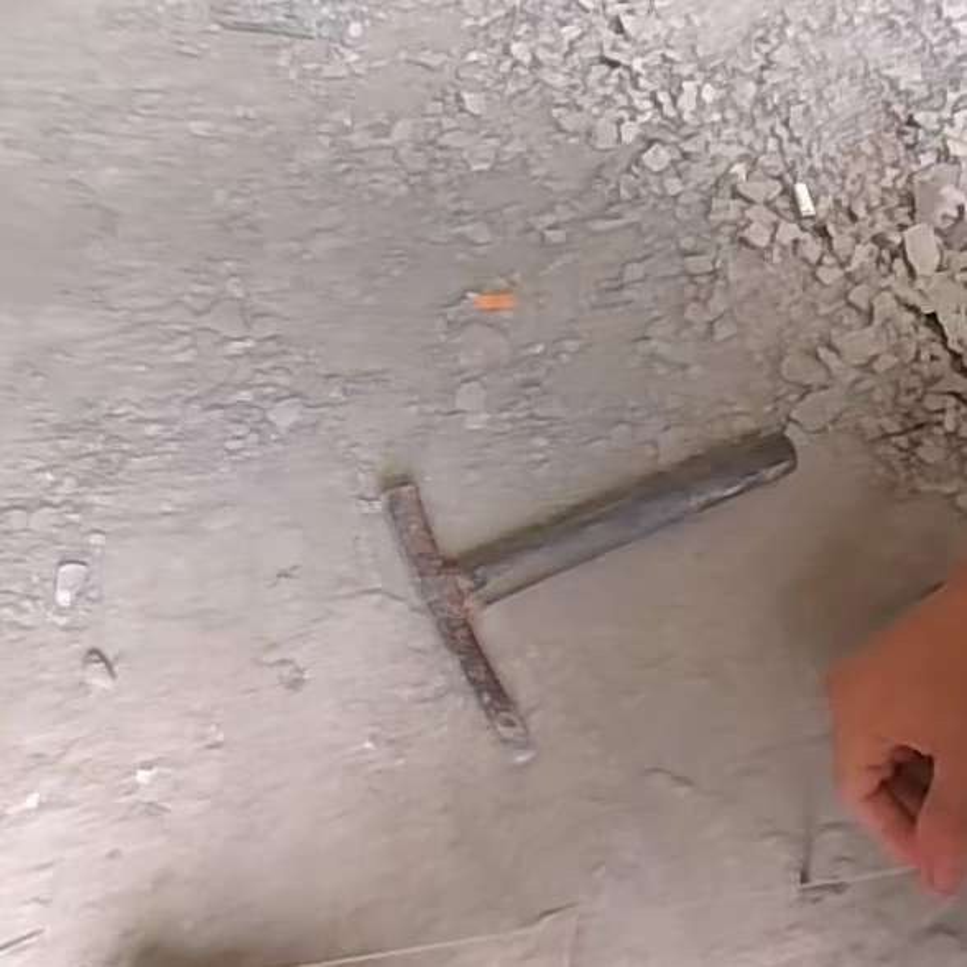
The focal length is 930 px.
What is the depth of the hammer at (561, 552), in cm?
53.5
